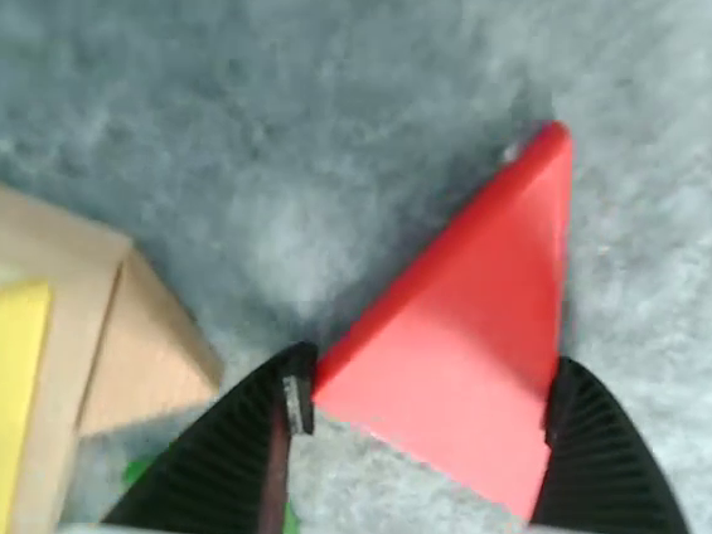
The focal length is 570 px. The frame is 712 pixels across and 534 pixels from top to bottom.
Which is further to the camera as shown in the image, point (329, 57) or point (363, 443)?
point (363, 443)

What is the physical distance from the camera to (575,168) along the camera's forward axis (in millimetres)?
93

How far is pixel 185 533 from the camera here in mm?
78

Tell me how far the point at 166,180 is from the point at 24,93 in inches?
1.00

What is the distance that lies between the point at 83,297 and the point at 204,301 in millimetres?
21

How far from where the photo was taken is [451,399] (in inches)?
4.32

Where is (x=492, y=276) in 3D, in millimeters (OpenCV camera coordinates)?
(23, 2, 95)

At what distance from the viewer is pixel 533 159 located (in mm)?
88

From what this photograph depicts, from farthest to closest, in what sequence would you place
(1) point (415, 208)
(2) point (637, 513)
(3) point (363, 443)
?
(3) point (363, 443), (1) point (415, 208), (2) point (637, 513)

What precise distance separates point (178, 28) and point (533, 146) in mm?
58

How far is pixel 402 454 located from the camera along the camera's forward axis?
13.5cm

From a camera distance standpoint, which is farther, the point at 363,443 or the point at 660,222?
the point at 363,443

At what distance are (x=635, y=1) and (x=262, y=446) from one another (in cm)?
8.8

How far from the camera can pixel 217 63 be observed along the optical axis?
90mm

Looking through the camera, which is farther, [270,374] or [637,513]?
[270,374]

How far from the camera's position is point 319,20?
85 millimetres

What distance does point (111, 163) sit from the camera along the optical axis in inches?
3.97

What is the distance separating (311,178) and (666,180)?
60 millimetres

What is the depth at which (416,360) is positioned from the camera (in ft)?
0.344

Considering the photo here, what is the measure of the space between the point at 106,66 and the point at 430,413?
84 mm

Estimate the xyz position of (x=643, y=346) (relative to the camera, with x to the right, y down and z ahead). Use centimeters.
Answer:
(5.7, 1.6, 11.1)

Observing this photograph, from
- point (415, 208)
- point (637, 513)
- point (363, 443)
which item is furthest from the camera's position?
point (363, 443)

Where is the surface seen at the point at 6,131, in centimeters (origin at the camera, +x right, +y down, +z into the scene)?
(-5.9, -2.3, 9.9)
